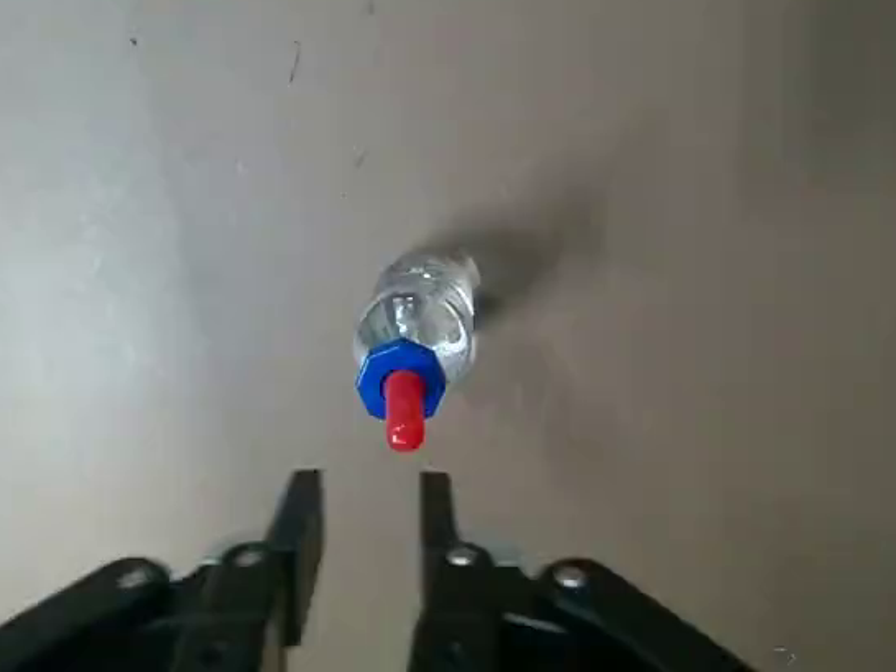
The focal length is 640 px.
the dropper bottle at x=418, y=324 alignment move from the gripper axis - 1.3 centimeters to the right / 2.0 centimeters up
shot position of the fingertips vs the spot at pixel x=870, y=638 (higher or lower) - higher
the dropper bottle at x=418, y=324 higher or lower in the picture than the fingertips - higher
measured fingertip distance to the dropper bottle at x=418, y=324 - 13.1 centimeters
